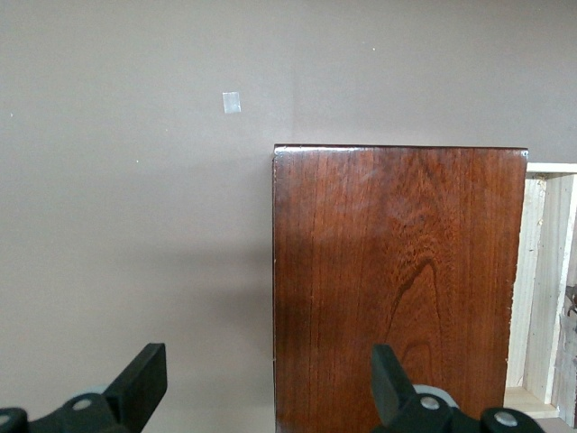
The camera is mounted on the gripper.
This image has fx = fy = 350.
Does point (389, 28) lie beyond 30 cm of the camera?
yes
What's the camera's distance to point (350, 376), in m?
Somewhere near 0.368 m.
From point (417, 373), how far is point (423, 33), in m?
That's roughly 0.476 m.
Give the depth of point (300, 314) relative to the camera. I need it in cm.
35.3 cm from the camera.
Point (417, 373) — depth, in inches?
Looks like 14.7 in.
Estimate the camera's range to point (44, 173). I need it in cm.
It's 51.1 cm away.
